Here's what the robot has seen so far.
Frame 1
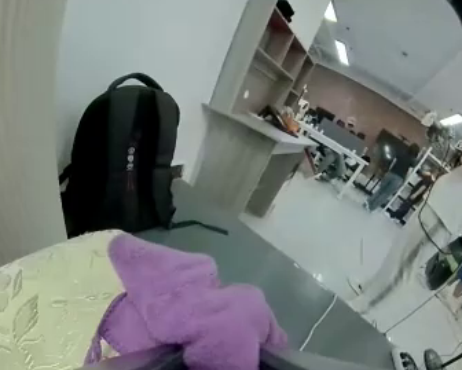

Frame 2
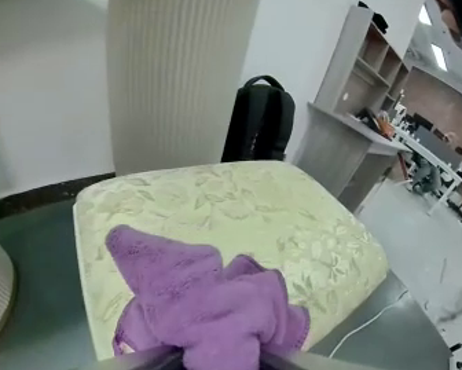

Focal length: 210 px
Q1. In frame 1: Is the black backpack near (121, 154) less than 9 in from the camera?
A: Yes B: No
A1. B

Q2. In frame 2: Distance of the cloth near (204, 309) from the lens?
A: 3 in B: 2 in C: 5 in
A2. A

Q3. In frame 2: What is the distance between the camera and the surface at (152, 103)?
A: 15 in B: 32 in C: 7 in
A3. A

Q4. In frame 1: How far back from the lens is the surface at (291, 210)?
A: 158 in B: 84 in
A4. B

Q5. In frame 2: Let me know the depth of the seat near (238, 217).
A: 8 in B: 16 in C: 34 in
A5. A

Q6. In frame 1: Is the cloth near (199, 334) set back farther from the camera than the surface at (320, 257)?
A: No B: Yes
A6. A

